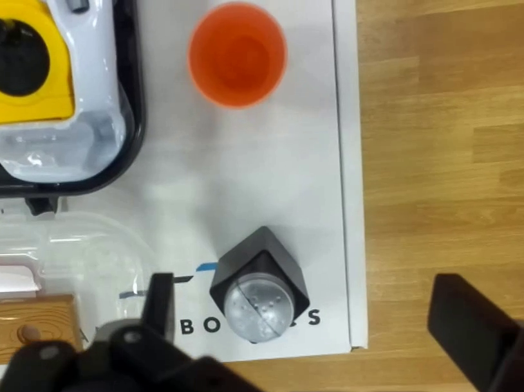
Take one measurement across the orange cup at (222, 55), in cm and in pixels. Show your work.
Real size: about 4.0 cm
Edge pixels: (187, 55), (286, 55)
Apparent size = 286 - 187 = 99 px
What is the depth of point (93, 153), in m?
0.21
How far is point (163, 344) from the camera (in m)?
0.11
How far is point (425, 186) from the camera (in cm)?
35.3
